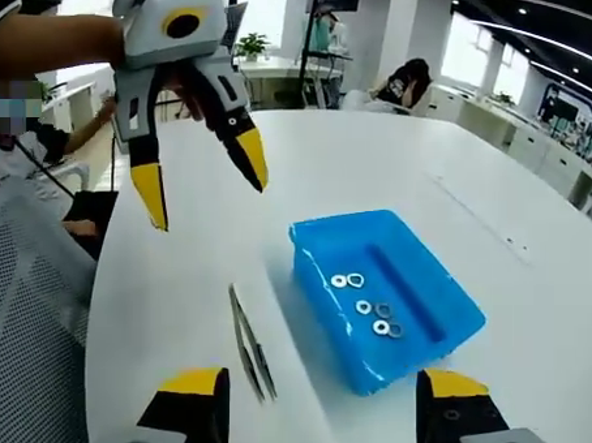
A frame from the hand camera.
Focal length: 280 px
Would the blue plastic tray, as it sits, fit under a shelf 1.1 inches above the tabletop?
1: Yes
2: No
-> 2
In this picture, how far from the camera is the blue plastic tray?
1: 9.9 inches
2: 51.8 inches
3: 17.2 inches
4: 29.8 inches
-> 1
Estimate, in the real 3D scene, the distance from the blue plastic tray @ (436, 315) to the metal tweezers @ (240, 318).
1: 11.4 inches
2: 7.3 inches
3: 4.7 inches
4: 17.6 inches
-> 2
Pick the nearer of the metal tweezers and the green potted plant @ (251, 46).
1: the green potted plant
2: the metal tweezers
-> 2
